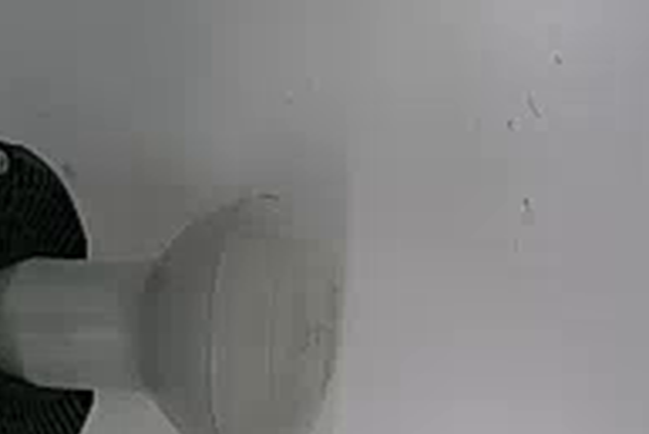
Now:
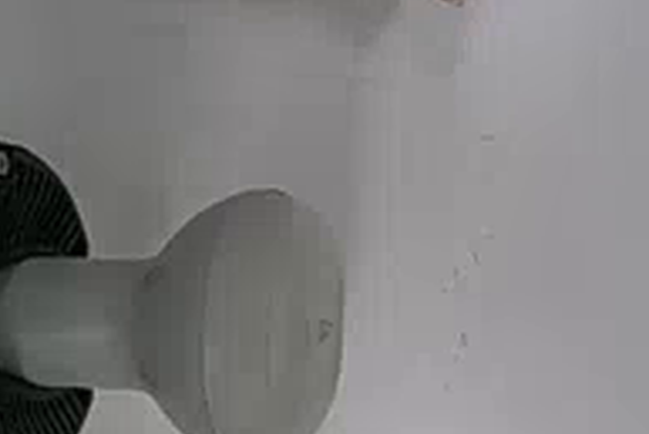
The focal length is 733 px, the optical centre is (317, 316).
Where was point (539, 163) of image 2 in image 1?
[602, 1]
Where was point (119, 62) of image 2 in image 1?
out of view
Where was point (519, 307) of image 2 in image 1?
[591, 170]
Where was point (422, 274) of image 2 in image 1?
[474, 126]
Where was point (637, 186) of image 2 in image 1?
out of view
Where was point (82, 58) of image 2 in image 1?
out of view
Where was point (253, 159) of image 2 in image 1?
out of view
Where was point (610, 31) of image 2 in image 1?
out of view
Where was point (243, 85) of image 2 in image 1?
out of view
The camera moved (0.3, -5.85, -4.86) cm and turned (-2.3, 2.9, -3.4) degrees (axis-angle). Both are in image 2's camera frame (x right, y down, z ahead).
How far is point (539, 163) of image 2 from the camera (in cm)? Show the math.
Match in image 1: (602, 1)
Lens distortion: small
Without the rotation = (602, 1) rotated by (2.3, -2.9, 3.4) degrees = (584, -12)
Shift in y = -12 - 163 = -175 px
Pixels from centre = -12 - 316 = -328 px
Depth = (focal length · move down - pixels from centre · move ahead) / shift = (733 · (-5.85) - (-328) · (-4.86)) / (-175) = (-4288.05 - 1594.08) / (-175) = -5882.13 / (-175) = 33.6 cm
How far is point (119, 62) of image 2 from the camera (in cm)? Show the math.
Match in image 1: out of view, so can't triangulate
Depth ≈ 25.6 cm
